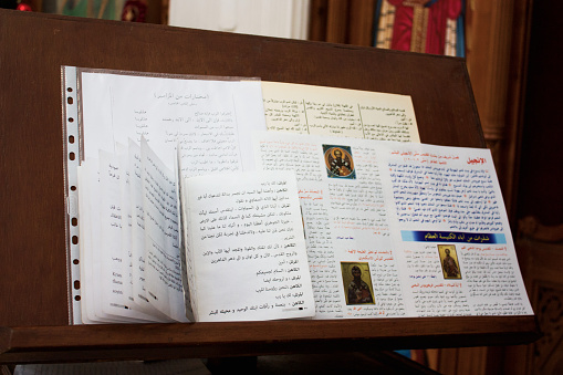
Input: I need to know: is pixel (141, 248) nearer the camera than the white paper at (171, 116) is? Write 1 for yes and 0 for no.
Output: 1
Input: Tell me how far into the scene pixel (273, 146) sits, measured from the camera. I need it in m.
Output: 1.199
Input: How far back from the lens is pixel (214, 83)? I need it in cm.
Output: 121.7
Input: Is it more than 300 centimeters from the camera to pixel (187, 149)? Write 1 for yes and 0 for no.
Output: 0
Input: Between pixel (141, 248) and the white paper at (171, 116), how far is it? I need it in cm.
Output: 21.6
